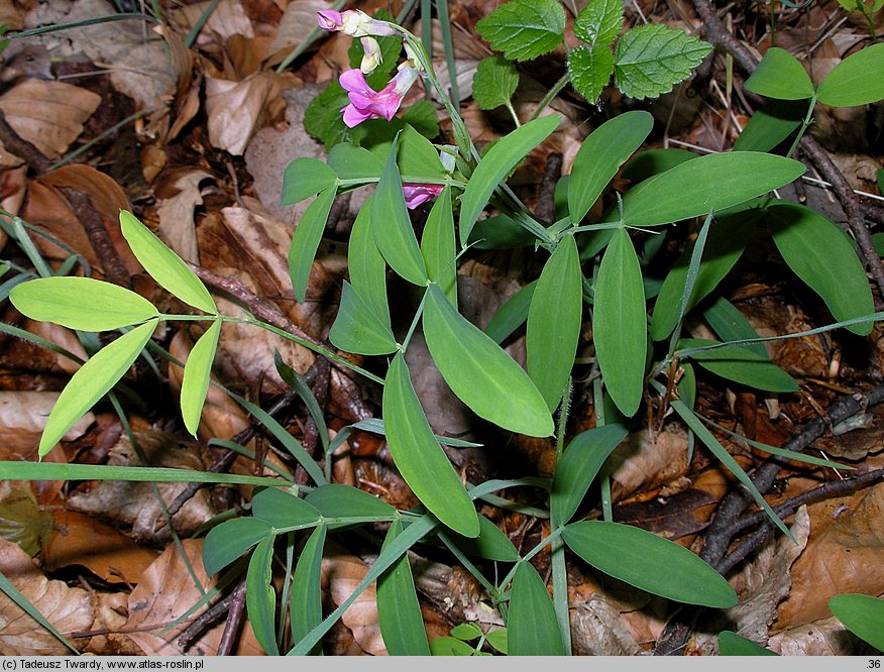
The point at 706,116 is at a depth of 356 mm.
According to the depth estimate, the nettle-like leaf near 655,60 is 271 mm from the camera.
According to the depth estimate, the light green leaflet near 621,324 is 223 mm from the camera.
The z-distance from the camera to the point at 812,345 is 319 mm.
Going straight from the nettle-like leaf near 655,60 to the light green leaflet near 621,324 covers 97 mm.
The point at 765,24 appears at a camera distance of 362 mm.
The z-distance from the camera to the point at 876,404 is 300 mm.
